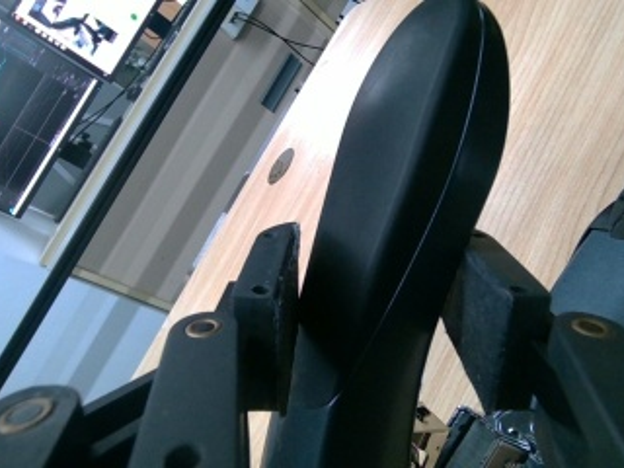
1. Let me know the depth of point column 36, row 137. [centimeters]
About 163.4cm.
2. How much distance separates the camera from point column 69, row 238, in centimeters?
About 111.6cm.
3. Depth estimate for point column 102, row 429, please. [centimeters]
About 6.3cm.
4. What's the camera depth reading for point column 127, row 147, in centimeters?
About 109.0cm.
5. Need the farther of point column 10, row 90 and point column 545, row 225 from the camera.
Point column 10, row 90.
